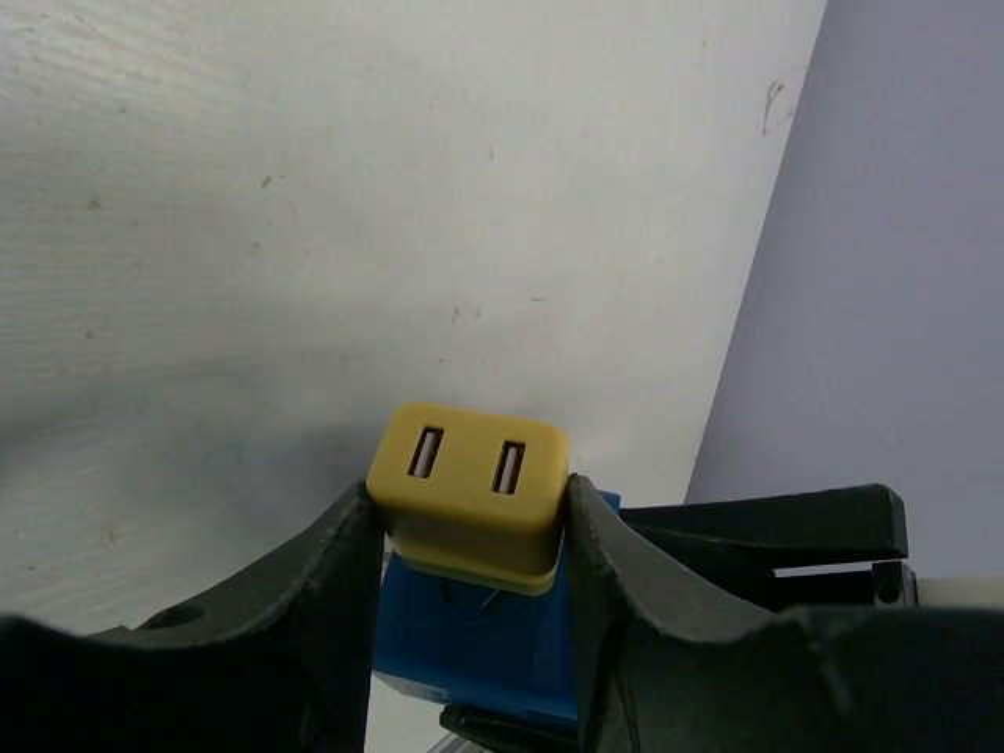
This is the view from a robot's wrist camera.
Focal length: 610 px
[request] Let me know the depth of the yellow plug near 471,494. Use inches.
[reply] About 4.9 in
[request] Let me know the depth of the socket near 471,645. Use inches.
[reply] About 6.0 in
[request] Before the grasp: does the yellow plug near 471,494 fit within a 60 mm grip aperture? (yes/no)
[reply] Yes
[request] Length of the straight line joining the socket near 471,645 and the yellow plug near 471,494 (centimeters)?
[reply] About 5.2 cm
